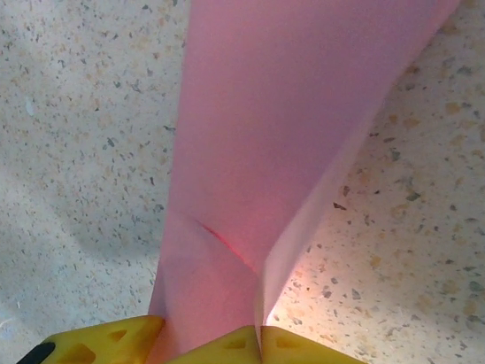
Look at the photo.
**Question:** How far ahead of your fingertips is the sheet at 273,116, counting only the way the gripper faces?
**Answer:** 0.040 m.

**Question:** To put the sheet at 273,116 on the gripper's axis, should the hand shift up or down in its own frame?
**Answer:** Up.

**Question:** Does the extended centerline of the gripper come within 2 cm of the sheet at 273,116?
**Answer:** No.

